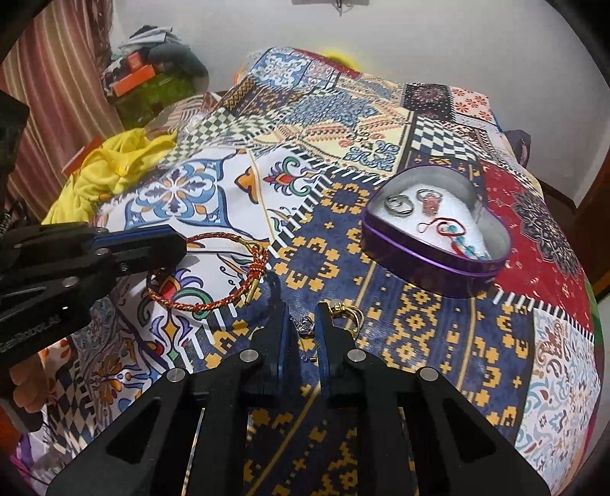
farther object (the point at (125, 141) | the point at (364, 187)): the point at (125, 141)
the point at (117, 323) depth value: 0.113 m
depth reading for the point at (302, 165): 0.216 m
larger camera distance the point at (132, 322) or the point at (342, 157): the point at (342, 157)
